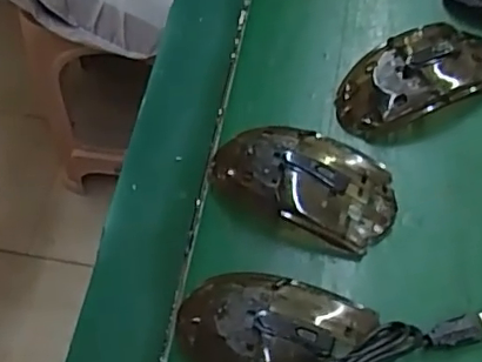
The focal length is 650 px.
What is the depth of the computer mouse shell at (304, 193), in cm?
38.6
